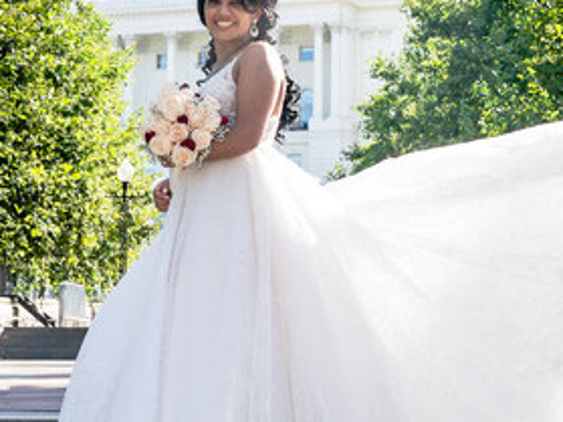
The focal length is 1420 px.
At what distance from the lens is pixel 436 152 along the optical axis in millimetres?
5388

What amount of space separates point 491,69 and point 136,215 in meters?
10.1

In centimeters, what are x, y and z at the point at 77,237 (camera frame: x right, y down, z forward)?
(-419, 54, 2919)

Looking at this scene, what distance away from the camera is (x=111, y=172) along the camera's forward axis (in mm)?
29708

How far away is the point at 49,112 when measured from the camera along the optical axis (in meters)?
27.4

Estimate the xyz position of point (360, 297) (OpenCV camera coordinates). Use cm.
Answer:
(27, 29, 483)

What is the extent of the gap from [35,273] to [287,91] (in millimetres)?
26386

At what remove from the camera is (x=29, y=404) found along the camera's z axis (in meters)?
8.16

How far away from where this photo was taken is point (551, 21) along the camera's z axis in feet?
88.9

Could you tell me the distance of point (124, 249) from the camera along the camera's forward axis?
33.2m

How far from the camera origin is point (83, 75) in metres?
29.0

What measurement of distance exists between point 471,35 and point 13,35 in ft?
57.3

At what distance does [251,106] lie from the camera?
4.65 meters

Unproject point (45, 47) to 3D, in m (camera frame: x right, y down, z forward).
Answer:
(-4.62, -3.20, 27.69)

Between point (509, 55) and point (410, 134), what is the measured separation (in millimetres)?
7243

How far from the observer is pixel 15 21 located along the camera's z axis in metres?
26.1

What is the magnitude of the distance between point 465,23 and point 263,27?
121 ft

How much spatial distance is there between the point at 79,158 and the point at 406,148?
15.5 metres
